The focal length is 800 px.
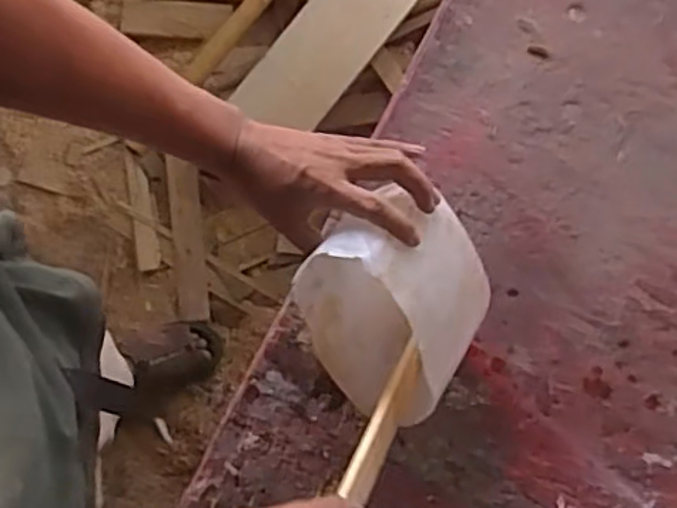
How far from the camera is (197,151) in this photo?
0.583 metres

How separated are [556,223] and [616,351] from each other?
12.9cm

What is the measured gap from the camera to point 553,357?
73.1cm

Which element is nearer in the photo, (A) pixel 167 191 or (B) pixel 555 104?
(B) pixel 555 104

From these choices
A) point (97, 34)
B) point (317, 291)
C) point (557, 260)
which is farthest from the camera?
point (557, 260)

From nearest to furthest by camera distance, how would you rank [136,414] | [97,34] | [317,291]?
1. [97,34]
2. [317,291]
3. [136,414]

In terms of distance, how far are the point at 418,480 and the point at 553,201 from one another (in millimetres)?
286

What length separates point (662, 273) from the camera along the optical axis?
74.8cm

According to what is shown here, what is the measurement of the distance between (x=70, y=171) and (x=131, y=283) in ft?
0.862

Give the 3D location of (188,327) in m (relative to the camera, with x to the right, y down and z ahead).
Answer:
(-0.280, 0.137, 1.484)

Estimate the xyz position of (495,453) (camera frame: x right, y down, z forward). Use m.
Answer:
(0.138, 0.175, 0.709)

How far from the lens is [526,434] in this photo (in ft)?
2.337

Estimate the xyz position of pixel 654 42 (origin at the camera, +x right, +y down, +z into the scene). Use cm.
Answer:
(31.0, -20.8, 79.6)

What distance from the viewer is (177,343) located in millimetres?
1464

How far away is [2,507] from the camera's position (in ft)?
1.230

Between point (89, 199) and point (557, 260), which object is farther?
point (89, 199)

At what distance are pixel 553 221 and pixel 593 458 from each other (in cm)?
21.6

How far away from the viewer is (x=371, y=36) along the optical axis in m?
1.469

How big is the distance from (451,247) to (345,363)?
12.6cm

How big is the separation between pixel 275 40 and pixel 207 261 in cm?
44.4

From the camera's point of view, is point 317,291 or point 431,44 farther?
point 431,44

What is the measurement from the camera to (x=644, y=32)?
798 millimetres

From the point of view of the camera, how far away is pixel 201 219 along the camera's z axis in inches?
59.39
